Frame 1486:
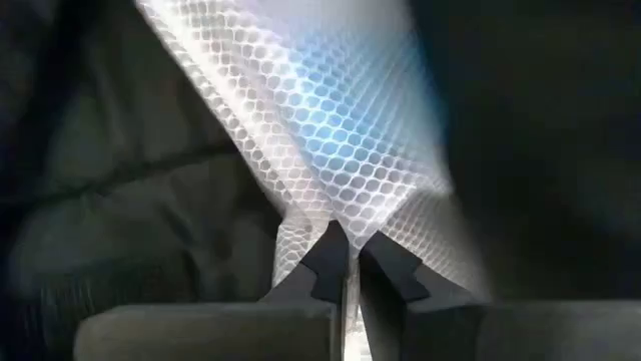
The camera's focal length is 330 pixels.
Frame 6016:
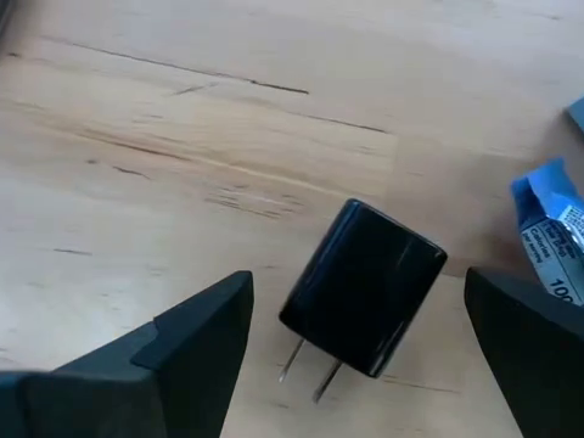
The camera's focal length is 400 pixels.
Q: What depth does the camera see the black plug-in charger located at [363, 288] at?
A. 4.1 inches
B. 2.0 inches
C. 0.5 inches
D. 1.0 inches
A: A.
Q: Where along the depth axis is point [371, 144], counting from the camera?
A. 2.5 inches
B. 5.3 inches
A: B.
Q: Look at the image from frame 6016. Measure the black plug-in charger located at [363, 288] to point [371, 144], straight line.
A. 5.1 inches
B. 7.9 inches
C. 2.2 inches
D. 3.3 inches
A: C.
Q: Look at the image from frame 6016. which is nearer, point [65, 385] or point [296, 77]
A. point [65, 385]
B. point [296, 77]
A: A.
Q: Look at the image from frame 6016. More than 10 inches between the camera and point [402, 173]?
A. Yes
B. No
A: B.
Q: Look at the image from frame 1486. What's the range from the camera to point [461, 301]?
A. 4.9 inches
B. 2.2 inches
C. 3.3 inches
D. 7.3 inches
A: B.
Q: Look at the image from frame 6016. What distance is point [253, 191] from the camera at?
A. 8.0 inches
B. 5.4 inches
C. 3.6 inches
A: B.
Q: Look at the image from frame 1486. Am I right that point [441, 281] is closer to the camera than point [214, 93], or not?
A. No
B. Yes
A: B.
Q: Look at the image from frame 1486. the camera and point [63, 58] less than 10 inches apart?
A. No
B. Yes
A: B.
